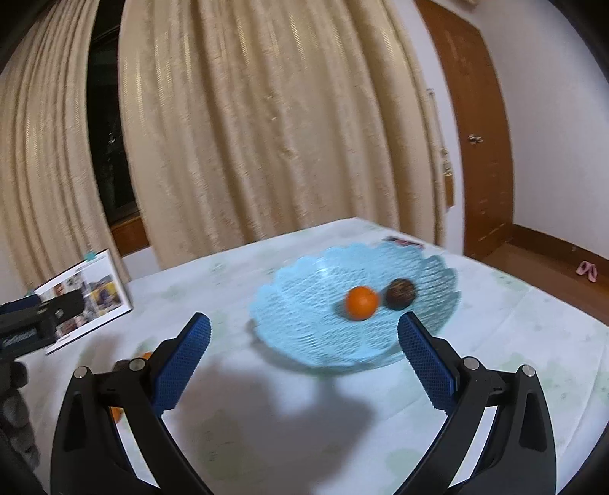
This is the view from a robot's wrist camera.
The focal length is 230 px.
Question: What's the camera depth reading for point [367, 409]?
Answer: 15.2 cm

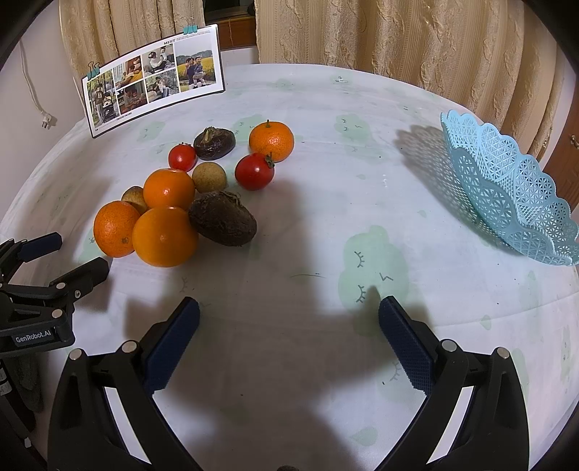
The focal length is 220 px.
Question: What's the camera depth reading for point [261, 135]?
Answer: 16.8 cm

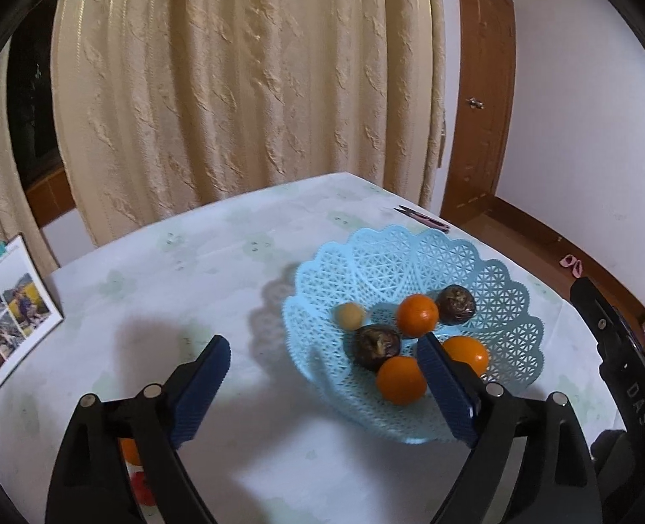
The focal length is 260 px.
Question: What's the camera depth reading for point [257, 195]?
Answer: 43.8 cm

